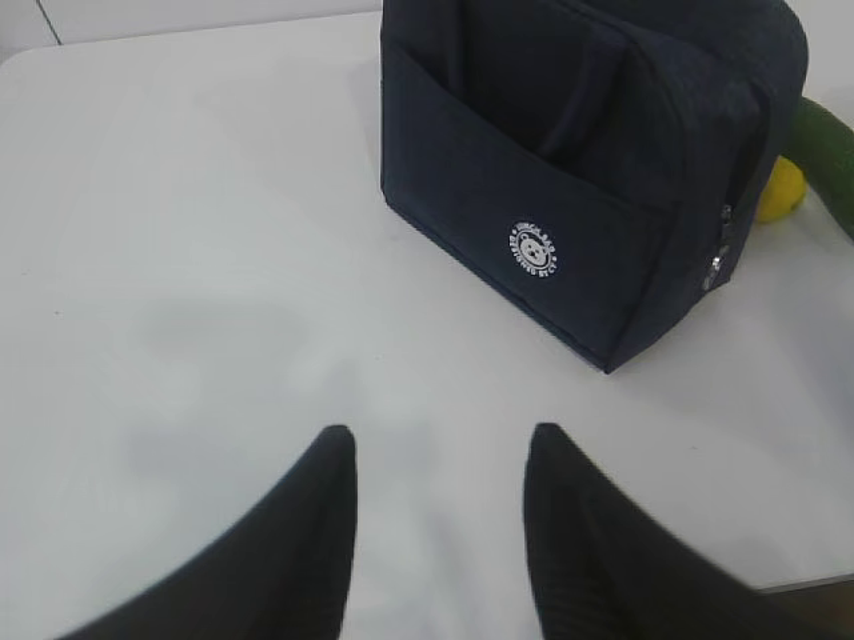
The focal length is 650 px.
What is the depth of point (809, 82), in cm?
58.7
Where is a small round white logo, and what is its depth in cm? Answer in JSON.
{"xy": [534, 251], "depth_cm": 37.2}
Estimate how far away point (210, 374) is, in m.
0.42
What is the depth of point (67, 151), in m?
0.56
